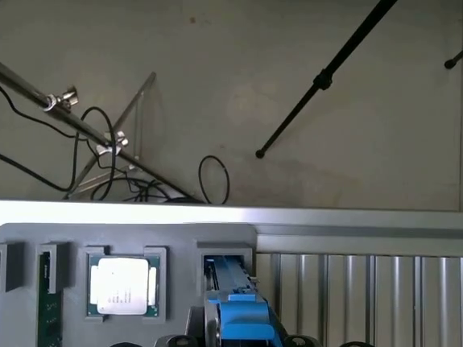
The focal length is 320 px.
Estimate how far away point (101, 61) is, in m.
1.133
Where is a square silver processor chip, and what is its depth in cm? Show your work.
Location: (120, 278)
Endpoints: (91, 285), (148, 287)
Size in pixels = sqrt((148 - 91)^2 + (287 - 285)^2) = 57 px
Physical size: about 4.3 cm
Distance from the camera = focal length * physical size / size in pixels = 320 * 4.3 / 57 = 24.1 cm
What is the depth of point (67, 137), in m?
1.108
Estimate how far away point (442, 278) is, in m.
0.265
